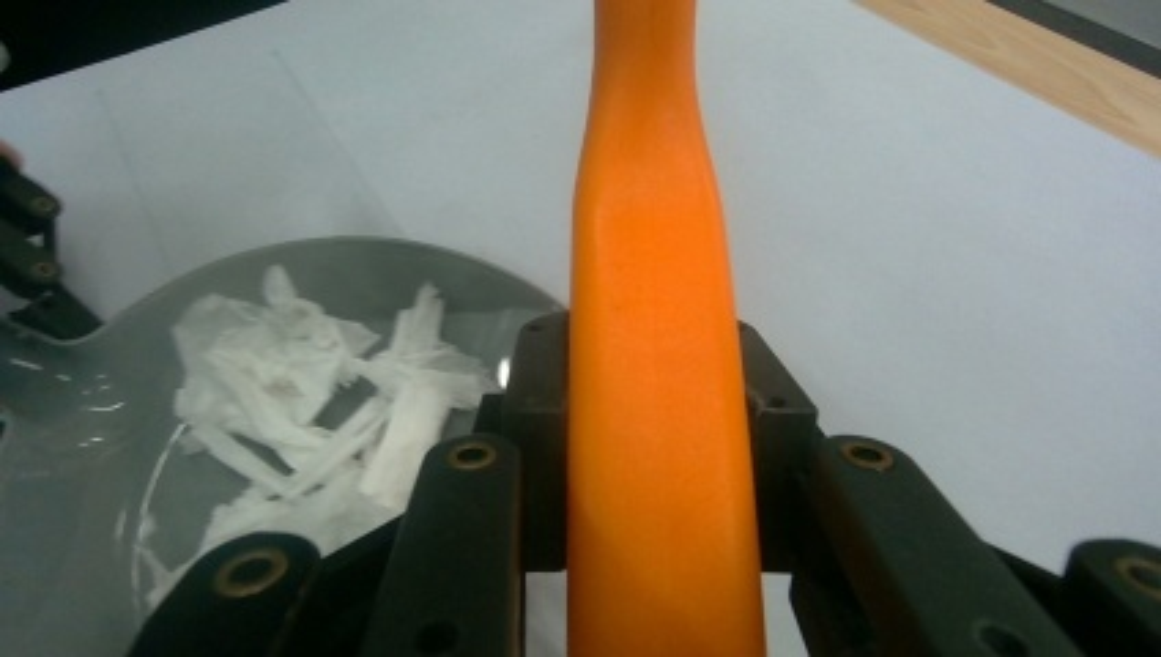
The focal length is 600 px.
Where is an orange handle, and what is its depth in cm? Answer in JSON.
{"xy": [664, 526], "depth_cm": 7.0}
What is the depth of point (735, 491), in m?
0.072
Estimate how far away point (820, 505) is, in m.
0.070
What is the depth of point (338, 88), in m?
0.318
